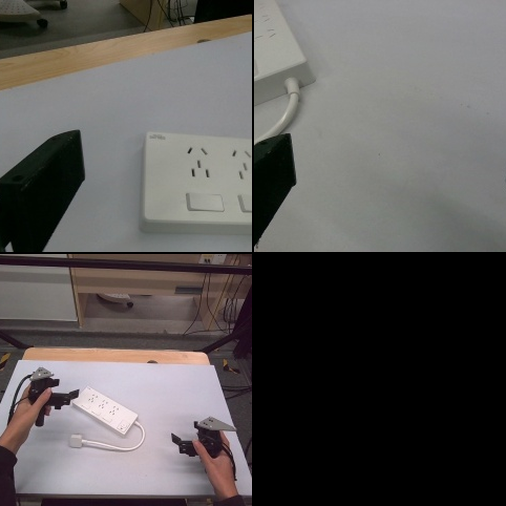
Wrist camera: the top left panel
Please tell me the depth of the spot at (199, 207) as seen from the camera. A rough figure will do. about 17cm
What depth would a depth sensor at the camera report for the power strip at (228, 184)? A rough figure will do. about 18cm
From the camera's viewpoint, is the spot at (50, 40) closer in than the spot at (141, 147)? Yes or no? no
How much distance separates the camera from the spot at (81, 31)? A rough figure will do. about 161cm
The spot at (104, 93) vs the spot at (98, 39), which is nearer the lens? the spot at (104, 93)
